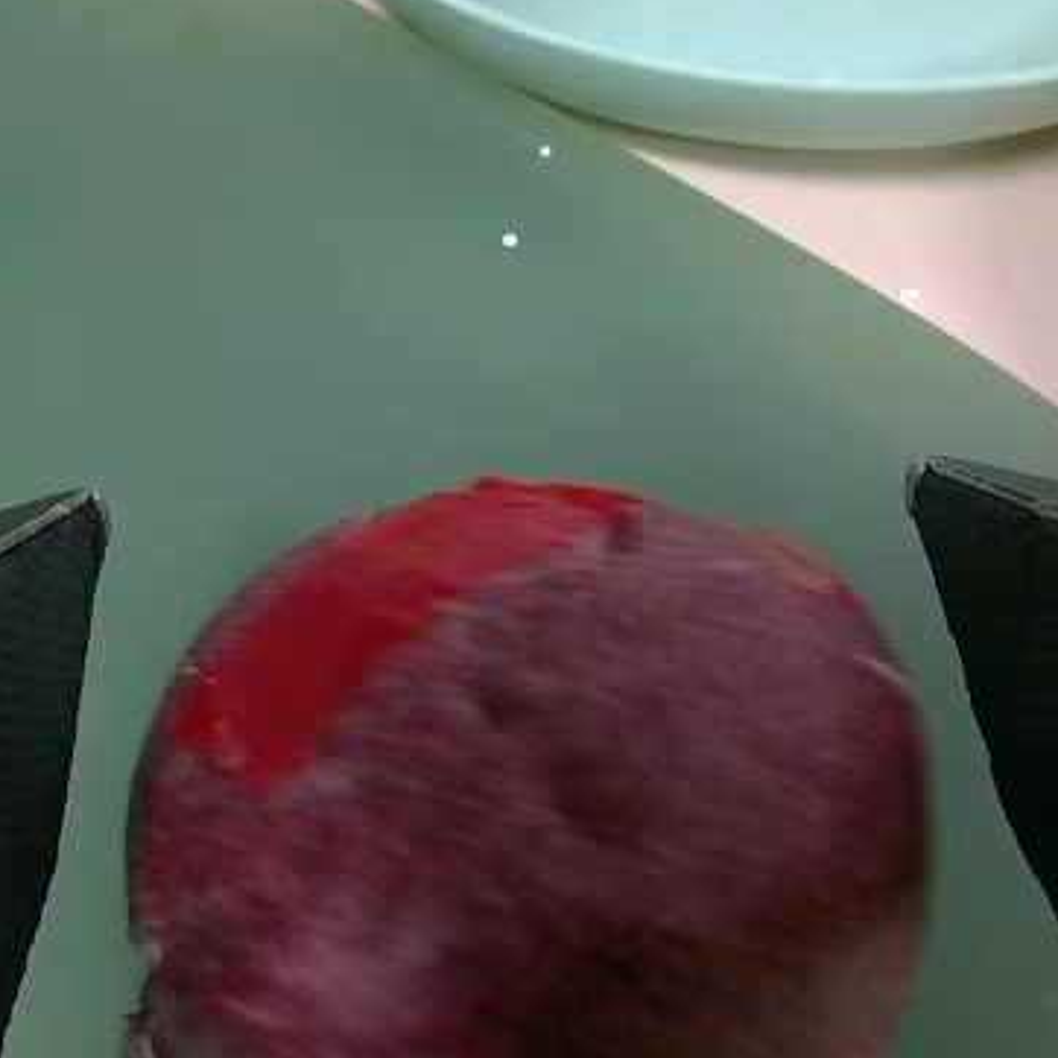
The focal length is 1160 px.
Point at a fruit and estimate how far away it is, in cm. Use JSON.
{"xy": [542, 802], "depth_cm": 7.5}
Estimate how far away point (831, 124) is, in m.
0.18
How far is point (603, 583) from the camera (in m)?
0.09
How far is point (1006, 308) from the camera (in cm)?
17.2
